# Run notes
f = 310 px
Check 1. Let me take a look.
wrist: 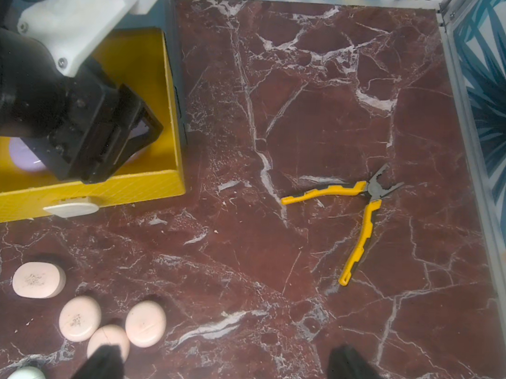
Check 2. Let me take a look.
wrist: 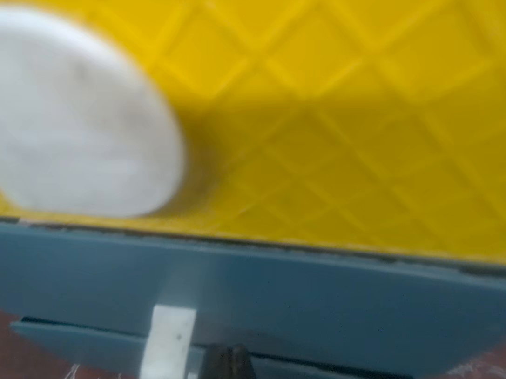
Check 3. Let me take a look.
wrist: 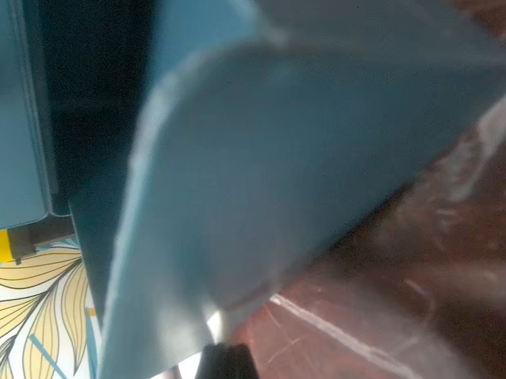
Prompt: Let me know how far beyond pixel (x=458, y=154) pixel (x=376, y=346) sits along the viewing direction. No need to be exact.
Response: By about 1 inch.

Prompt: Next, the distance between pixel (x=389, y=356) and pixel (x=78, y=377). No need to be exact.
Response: 29 inches or so.

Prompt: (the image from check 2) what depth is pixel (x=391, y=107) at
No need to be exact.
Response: Its depth is about 2 inches.

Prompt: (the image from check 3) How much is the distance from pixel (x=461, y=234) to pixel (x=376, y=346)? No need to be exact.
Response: I'd say 2 inches.

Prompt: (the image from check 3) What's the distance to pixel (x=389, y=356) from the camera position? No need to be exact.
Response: Pixel (x=389, y=356) sits about 4 inches away.

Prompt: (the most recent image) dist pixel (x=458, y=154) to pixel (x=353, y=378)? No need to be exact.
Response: Looks like 3 inches.

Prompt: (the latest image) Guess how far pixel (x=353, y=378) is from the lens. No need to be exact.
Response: About 5 inches.

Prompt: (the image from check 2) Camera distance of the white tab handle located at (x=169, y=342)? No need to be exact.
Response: Looks like 4 inches.

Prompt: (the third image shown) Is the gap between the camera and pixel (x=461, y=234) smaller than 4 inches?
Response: Yes

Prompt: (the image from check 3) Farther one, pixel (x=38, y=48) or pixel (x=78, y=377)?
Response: Pixel (x=78, y=377) is further.

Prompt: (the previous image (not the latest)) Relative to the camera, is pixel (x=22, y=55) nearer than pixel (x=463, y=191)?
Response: Yes

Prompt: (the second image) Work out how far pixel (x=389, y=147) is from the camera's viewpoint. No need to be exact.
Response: Somewhere near 2 inches.

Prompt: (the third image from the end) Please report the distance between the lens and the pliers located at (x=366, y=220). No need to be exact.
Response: It's about 18 inches away.

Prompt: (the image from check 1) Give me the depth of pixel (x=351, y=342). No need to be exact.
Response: It's roughly 16 inches from the lens.

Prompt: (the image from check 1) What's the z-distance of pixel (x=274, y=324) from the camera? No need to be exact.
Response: Estimated at 16 inches.

